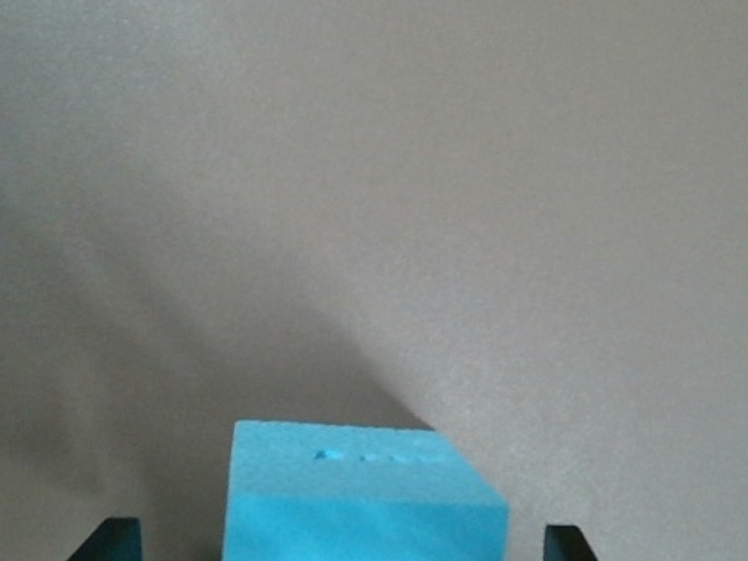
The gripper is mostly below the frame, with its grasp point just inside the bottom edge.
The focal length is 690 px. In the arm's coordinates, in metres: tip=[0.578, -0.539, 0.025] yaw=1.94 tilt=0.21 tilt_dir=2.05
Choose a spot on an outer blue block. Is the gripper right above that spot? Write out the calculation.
Outer blue block: at (367, 535)
Where the gripper would land: (343, 559)
Offset right in the image ≈ 0.000 m
Offset up in the image ≈ 0.020 m
Image right, in the arm's axes = (cos(yaw), sin(yaw)) = (cos(1.94), sin(1.94)) = (-0.361, 0.933)
Image up, in the arm's axes = (-sin(yaw), cos(yaw)) = (-0.933, -0.361)
Move = offset right · image right + offset up · image up = 0.000 · (-0.361, 0.933) + 0.020 · (-0.933, -0.361) = (-0.019, -0.007) m
New position = tip + move = (0.578, -0.539) + (-0.019, -0.007) = (0.559, -0.546) m
Length of the move = √((-0.019)² + (-0.007)²) = 0.02025 m
Lined up (within 0.02 m)? 0.02025 ≥ 0.02, so no
